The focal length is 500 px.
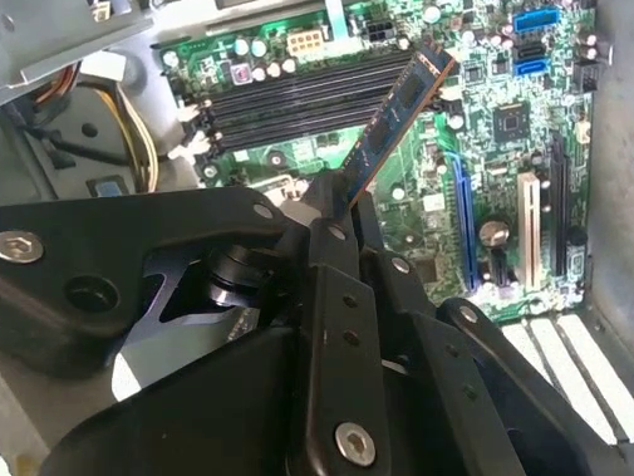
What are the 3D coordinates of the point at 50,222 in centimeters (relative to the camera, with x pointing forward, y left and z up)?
(7.7, 4.1, 0.2)

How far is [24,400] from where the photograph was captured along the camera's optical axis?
0.206 ft

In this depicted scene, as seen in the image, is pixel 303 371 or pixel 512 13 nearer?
pixel 303 371

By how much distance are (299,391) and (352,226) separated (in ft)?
0.216

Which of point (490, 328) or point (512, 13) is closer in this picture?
point (490, 328)

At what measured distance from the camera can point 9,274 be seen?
0.066 meters

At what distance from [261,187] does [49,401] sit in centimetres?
25.9

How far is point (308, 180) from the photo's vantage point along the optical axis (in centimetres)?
32.0

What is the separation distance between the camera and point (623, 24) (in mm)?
246

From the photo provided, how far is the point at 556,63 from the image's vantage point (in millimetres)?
278

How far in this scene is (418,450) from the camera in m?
0.075

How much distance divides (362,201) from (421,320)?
0.060 meters

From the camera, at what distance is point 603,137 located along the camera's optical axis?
29.2 cm

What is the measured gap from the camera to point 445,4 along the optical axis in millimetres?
264

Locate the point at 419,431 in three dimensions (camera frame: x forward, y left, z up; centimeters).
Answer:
(7.9, -1.6, -3.0)

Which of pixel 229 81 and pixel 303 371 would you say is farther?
pixel 229 81

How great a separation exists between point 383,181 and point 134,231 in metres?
0.248

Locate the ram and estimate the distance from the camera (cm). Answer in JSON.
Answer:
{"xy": [401, 121], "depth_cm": 14.1}
